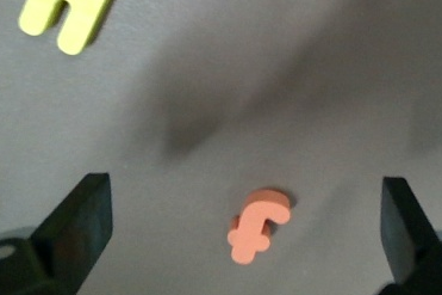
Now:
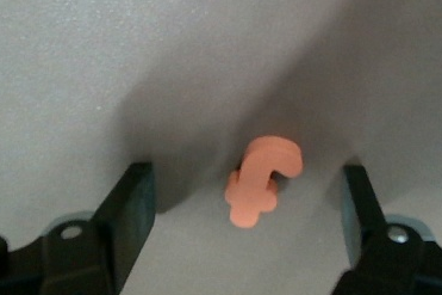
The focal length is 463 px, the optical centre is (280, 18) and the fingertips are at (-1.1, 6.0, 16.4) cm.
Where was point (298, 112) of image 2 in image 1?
[288, 167]
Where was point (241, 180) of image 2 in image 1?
[241, 226]
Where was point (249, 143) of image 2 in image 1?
[247, 196]
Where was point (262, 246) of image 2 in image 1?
[257, 278]
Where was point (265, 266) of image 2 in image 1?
out of view
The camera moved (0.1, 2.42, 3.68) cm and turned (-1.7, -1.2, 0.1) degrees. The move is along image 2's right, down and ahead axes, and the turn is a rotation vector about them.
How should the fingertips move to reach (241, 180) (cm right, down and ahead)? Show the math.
Match in image 1: (241, 226)
Lens distortion: small
With the camera's turn undone = (241, 226) rotated by (1.7, 1.2, -0.1) degrees = (252, 209)
Parallax in y = 209 - 180 = 29 px
Pixels from centre = 209 - 18 = 191 px
Depth = (focal length × move down - pixels from centre × move ahead) / parallax = (463 × 2.42 - 191 × 3.68) / 29 = (1120.46 - 702.88) / 29 = 417.58 / 29 = 14.4 cm
Right of the camera = (x - centre x) × depth / focal length = (241 - 280) × 14.4 / 463 = -1.2 cm
Down from the camera = (y - centre y) × depth / focal length = (180 - 18) × 14.4 / 463 = 5.0 cm
Offset = (right, down, depth) - fingertips = (-1.2, 5.0, 14.4) - (-1.1, 6.0, 16.4) = (-0.1, -1.0, -2.0) cm
Would closing now pinch that exact spot? maybe
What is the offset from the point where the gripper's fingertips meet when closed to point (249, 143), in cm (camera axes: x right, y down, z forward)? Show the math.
Match in image 1: (247, 196)
Lens distortion: small
With the camera's turn undone = (247, 196) rotated by (1.7, 1.2, -0.1) degrees = (257, 180)
Parallax in y = 180 - 143 = 37 px
Pixels from centre = 180 - 18 = 162 px
Depth = (focal length × move down - pixels from centre × move ahead) / parallax = (463 × 2.42 - 162 × 3.68) / 37 = (1120.46 - 596.16) / 37 = 524.3 / 37 = 14.2 cm
Right of the camera = (x - centre x) × depth / focal length = (249 - 280) × 14.2 / 463 = -1.0 cm
Down from the camera = (y - centre y) × depth / focal length = (143 - 18) × 14.2 / 463 = 3.8 cm
Offset = (right, down, depth) - fingertips = (-1.0, 3.8, 14.2) - (-1.1, 6.0, 16.4) = (0.1, -2.2, -2.2) cm
Would closing now pinch that exact spot? no
